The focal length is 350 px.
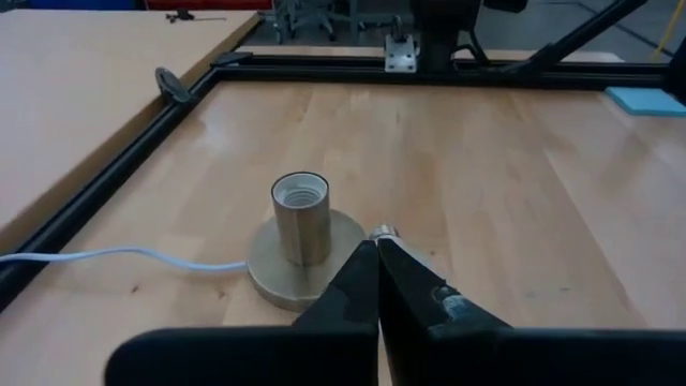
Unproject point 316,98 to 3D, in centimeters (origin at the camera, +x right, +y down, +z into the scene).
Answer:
(-4.4, -15.0, 53.1)

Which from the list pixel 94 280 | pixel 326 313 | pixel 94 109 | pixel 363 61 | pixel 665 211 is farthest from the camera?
pixel 363 61

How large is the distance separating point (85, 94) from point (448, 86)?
583 mm

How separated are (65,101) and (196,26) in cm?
42.3

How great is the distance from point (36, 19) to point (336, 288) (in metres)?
1.248

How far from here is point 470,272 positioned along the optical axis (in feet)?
0.929

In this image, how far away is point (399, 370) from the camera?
78 mm

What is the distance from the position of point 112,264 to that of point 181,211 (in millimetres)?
75

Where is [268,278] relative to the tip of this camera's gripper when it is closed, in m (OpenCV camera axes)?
(-0.068, 0.043, 0.152)

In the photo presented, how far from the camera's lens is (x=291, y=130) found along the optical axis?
459 mm

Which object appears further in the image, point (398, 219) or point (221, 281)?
point (398, 219)

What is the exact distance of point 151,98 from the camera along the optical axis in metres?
0.536

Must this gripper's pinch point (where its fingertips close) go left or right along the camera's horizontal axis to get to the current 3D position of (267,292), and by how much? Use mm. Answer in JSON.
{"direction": "left", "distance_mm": 68}

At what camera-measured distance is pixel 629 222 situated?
12.82 inches

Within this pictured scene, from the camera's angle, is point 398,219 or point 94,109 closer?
point 398,219

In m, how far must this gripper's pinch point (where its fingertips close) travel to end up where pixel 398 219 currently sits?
0.226

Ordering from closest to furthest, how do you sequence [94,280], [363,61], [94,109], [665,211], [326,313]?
[326,313] → [94,280] → [665,211] → [94,109] → [363,61]

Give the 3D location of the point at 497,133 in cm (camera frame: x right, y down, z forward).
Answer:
(19.8, -8.2, 45.1)

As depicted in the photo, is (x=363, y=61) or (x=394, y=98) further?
(x=363, y=61)

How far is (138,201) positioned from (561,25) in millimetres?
4047

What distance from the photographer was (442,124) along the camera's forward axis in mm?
469

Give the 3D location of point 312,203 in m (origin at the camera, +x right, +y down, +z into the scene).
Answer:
(-0.022, 0.005, 0.233)

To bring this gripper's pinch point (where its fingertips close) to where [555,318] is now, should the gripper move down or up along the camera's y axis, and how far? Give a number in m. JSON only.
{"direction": "down", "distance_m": 0.070}

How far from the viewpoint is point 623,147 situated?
42.4 cm

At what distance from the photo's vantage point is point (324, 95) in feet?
1.765

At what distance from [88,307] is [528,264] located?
349 mm

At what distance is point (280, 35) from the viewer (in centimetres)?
329.0
